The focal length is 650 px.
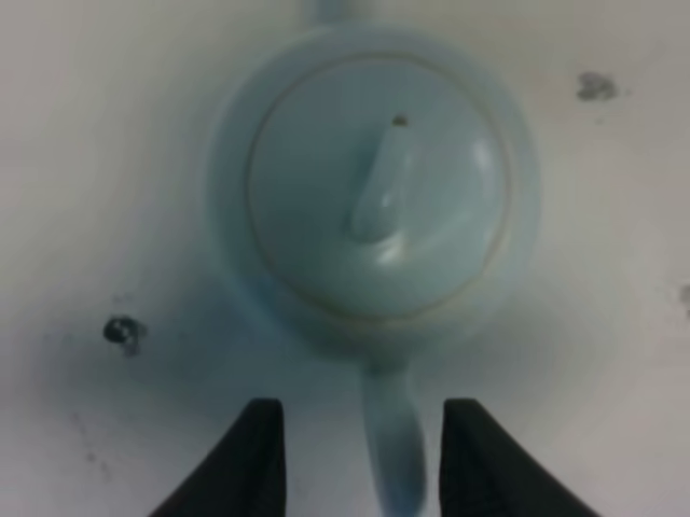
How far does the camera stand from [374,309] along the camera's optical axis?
0.191 meters

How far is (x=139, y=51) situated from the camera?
0.600ft

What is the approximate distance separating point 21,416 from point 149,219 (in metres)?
0.066

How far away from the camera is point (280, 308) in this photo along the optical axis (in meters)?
0.189

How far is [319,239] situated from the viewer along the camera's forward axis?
0.620ft

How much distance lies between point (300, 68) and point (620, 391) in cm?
13.5

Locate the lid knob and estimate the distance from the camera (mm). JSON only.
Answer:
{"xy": [380, 194], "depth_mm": 189}

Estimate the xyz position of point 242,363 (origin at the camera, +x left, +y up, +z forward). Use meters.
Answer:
(0.031, -0.029, 0.189)

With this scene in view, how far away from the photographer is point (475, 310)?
7.64 inches

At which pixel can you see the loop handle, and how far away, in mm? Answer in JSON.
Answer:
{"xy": [396, 446], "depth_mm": 194}

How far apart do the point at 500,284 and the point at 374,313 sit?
39mm

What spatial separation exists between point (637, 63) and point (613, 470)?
0.399ft

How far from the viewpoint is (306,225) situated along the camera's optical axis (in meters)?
0.189

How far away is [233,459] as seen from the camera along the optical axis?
0.312 ft

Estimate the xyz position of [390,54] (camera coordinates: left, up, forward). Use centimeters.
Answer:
(-1.2, 6.0, 18.9)

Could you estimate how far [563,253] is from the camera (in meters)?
0.196
